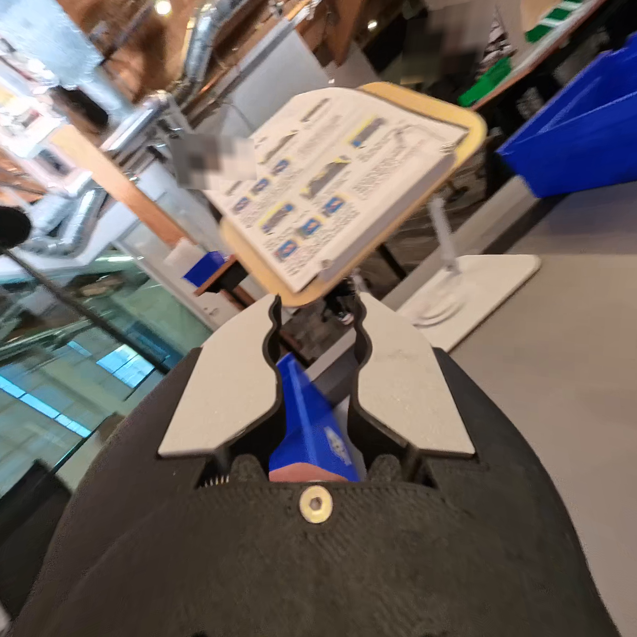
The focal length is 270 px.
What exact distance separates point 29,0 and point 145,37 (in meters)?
2.164

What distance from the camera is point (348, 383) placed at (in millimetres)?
433

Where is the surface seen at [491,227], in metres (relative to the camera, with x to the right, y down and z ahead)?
(0.308, -0.163, 0.477)

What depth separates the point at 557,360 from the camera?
23.4 centimetres

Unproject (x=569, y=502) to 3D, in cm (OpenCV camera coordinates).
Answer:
(15.6, 11.5, 16.6)

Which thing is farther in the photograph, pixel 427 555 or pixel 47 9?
pixel 47 9

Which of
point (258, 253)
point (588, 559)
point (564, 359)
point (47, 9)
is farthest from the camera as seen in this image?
point (47, 9)

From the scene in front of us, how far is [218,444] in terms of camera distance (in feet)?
0.205

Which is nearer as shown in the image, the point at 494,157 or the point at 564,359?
the point at 564,359

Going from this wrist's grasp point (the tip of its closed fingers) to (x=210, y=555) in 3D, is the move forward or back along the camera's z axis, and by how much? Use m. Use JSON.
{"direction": "back", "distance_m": 0.100}

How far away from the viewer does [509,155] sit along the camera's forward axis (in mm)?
401

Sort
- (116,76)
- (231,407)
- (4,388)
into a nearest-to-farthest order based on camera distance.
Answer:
(231,407) < (116,76) < (4,388)

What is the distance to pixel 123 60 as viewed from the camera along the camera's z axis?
289.6 cm

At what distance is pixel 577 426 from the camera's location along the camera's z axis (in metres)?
0.191

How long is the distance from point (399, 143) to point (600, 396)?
34.1 cm

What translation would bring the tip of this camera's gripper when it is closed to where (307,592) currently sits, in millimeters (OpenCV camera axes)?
(-2, 51, -103)

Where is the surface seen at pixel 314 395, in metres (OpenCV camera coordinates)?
(-0.005, 0.103, 0.356)

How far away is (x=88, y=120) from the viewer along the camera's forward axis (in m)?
2.683

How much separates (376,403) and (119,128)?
10.842 ft

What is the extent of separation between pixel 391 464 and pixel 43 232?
4.053m

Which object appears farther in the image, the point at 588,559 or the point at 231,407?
the point at 588,559

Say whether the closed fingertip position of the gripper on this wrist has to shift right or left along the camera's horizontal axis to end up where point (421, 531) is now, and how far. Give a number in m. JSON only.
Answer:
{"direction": "right", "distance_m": 0.018}

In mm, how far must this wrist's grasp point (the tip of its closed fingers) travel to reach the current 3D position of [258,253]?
261

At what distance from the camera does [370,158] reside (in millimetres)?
361

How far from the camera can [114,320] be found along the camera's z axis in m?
4.548

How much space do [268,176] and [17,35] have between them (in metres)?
2.210
